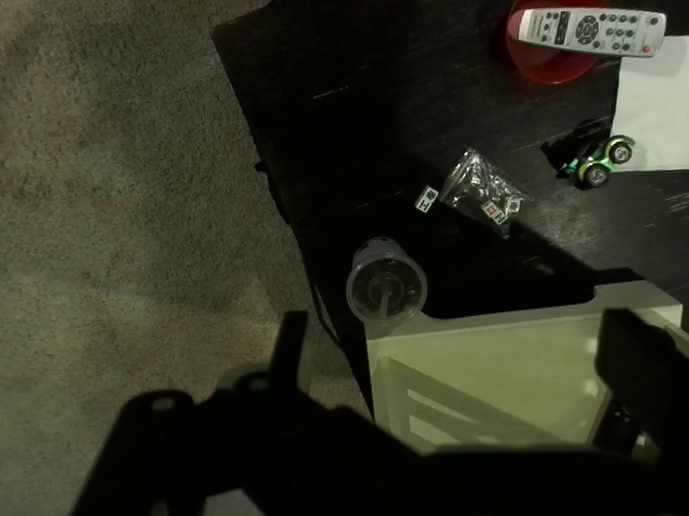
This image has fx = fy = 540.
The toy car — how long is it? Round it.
8 centimetres

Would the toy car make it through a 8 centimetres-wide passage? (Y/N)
Y

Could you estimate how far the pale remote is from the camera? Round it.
61 centimetres

